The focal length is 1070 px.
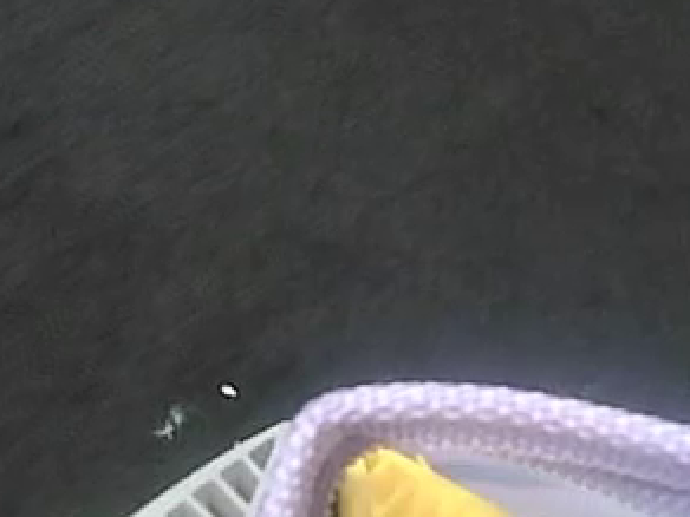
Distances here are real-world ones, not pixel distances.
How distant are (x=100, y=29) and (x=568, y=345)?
151 millimetres

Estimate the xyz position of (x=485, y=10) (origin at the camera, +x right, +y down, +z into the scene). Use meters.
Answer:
(0.042, -0.074, 0.320)

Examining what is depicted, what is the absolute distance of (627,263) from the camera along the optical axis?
0.303 meters

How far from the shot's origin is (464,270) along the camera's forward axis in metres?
0.292

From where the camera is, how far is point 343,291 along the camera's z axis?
28.3 centimetres

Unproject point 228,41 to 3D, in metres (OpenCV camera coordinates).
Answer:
(-0.032, -0.059, 0.299)

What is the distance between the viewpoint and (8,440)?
253 millimetres

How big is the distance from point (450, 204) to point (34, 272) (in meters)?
0.110

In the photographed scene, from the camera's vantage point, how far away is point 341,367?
276 mm

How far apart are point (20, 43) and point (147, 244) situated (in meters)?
0.062

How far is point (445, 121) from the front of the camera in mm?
306

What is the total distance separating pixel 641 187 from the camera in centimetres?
31.2

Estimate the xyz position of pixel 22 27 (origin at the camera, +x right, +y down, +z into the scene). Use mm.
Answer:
(-83, -60, 287)

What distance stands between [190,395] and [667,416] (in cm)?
13.0

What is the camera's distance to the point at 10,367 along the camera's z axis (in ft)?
0.850

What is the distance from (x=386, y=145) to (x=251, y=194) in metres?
0.041

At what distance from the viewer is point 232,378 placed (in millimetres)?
269

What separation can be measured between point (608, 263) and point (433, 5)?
9.1 centimetres
